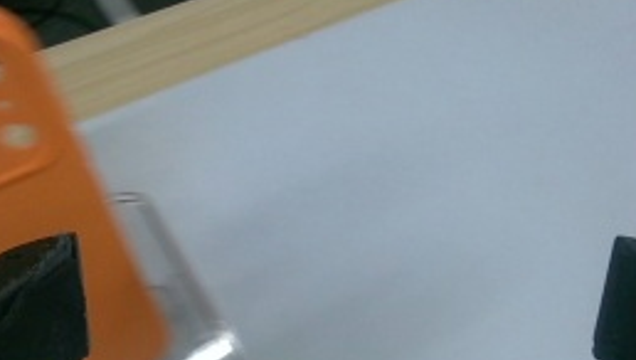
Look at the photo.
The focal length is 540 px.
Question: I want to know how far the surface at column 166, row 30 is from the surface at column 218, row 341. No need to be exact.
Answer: It comes to 25 cm.

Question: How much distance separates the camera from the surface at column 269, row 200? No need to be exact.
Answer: The depth is 29 cm.

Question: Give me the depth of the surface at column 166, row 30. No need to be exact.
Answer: Close to 40 cm.

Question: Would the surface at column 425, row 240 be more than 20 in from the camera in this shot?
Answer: no

